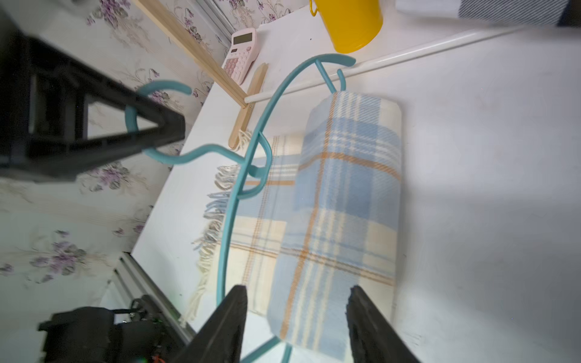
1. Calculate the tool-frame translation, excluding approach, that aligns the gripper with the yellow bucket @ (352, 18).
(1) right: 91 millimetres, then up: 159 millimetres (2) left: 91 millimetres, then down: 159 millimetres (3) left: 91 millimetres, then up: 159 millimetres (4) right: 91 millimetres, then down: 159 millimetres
1
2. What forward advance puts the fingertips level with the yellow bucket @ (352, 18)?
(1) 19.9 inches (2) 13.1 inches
2
